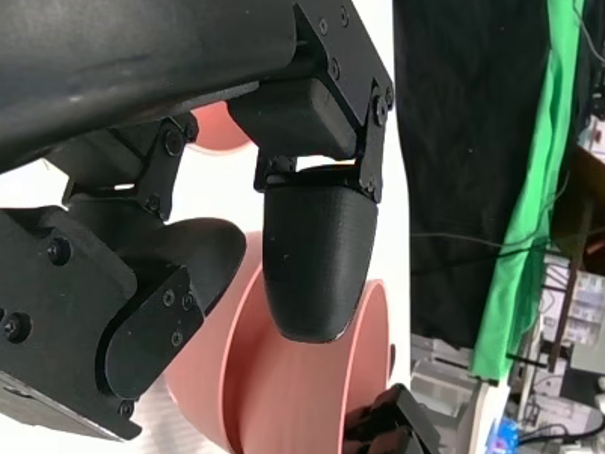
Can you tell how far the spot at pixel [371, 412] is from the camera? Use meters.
Roughly 0.294 meters from the viewpoint.
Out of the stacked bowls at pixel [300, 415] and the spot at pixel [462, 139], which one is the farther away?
The spot at pixel [462, 139] is deeper.
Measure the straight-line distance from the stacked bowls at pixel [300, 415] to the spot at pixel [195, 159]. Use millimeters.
My estimate is 145 millimeters.
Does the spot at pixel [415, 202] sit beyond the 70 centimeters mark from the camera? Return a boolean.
True
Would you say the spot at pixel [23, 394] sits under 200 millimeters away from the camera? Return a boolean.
True
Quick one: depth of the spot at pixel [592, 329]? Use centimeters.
Looks like 108.5 centimeters.
